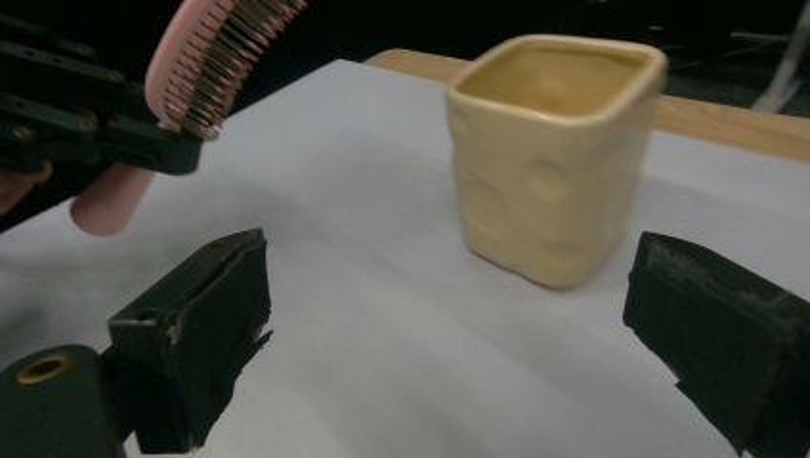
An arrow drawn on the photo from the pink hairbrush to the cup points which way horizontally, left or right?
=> right
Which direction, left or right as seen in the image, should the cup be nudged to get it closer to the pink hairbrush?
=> left
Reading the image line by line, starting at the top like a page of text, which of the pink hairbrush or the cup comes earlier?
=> the pink hairbrush
